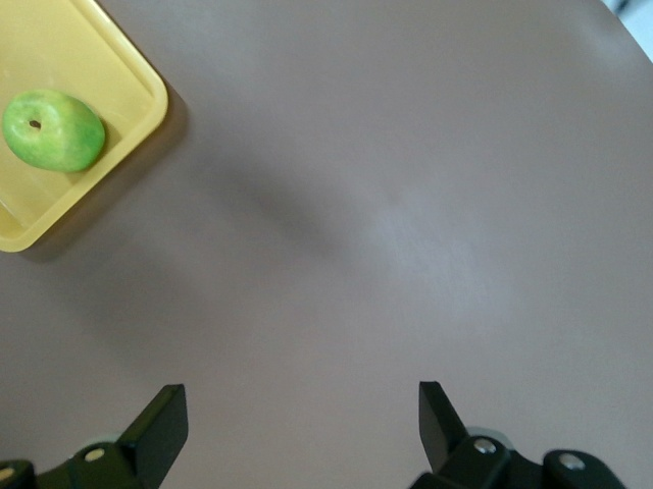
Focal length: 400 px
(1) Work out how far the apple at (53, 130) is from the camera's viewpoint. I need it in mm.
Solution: 363mm.
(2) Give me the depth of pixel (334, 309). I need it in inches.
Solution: Pixel (334, 309) sits about 17.3in away.
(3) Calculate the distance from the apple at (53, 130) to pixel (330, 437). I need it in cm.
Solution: 42.8cm
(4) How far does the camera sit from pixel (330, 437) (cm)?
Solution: Roughly 45.5cm from the viewpoint.
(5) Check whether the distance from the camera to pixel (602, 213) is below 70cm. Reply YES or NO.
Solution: YES
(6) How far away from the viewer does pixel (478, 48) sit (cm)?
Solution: Close to 40.6cm.
